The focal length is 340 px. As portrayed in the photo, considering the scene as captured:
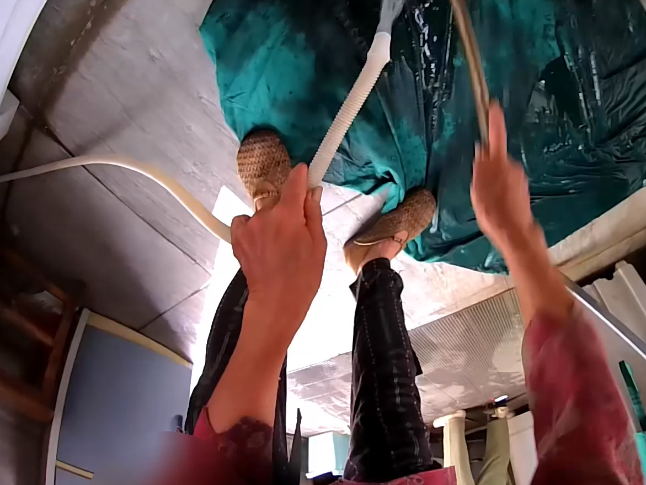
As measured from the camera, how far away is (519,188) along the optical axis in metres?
0.317

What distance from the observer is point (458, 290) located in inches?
33.41

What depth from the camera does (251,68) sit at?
1.422 ft

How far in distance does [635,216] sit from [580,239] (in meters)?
0.205

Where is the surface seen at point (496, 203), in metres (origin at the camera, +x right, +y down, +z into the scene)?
(0.181, -0.043, 0.322)

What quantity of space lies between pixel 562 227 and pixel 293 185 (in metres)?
0.742

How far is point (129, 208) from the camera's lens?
2.108ft

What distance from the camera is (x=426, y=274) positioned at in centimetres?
79.7

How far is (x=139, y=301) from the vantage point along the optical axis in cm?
84.4

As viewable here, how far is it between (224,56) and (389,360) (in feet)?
1.678

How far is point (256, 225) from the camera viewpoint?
27.5 centimetres

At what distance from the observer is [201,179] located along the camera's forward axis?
2.054 feet

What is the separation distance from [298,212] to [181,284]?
2.148ft

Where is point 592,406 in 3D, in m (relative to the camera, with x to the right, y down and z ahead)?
(0.169, 0.106, 0.146)

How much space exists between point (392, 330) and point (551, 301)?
1.046ft

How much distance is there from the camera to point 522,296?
28.0 centimetres

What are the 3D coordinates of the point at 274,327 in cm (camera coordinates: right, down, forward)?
(-3.9, 6.6, 25.9)
